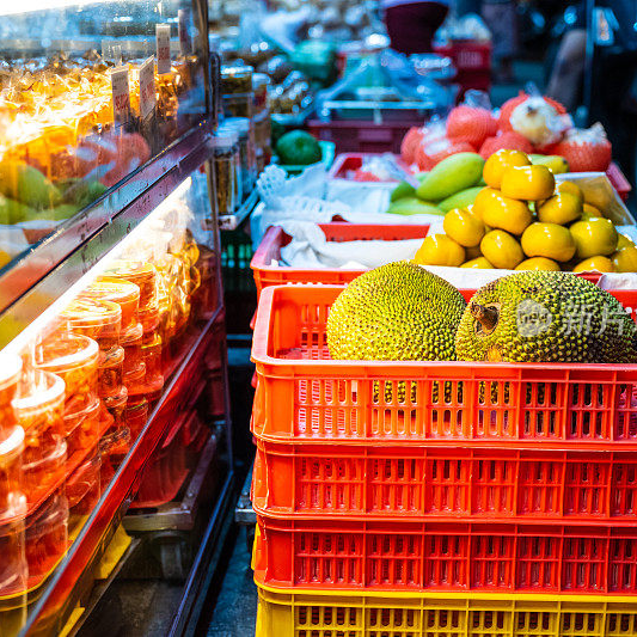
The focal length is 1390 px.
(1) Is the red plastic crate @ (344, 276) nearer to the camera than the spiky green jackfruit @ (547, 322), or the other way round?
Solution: The spiky green jackfruit.
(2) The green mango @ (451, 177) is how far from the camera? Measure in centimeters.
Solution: The camera is 248.2cm from the green mango @ (451, 177).
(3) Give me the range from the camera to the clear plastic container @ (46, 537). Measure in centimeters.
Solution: Somewhere near 154.0cm.
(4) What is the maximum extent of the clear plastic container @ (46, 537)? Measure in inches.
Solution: Somewhere around 4.6in.
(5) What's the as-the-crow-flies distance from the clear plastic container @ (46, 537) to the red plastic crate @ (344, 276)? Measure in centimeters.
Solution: Somewhere around 65.3cm.
